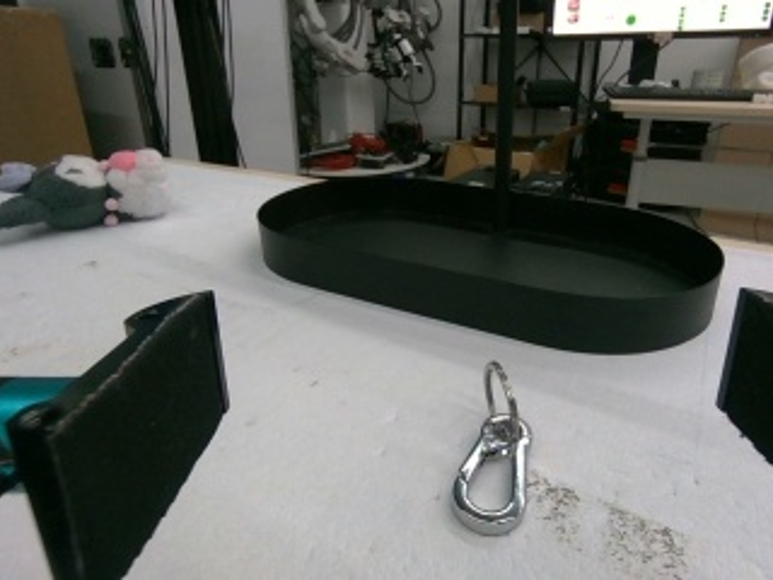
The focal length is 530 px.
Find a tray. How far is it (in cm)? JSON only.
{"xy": [590, 279], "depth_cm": 32.4}
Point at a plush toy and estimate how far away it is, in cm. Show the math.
Location: (78, 192)
Endpoints: (67, 155), (72, 227)
Size in the image = sqrt((72 - 67)^2 + (227 - 155)^2) = 72 px
Actual size ≈ 5.6 cm
Depth = focal length * actual size / size in the image = 530 * 5.6 / 72 = 41.2 cm
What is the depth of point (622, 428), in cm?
19.9
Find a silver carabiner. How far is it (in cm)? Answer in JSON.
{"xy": [506, 436], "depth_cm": 19.5}
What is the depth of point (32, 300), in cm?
30.3
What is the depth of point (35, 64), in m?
1.677
